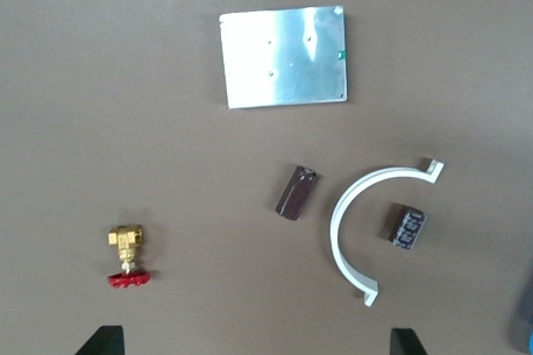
The straight-line distance between the gripper tips and the dark maroon capacitor at pixel x=300, y=185 is 374 millimeters.
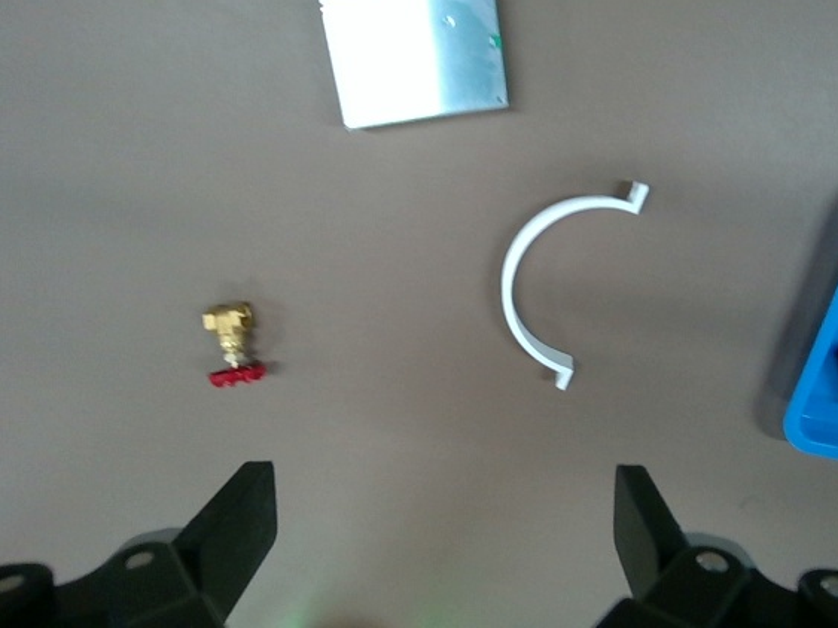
The straight-line distance between the gripper tips and the metal plate at pixel x=414, y=46 is 368 millimeters.
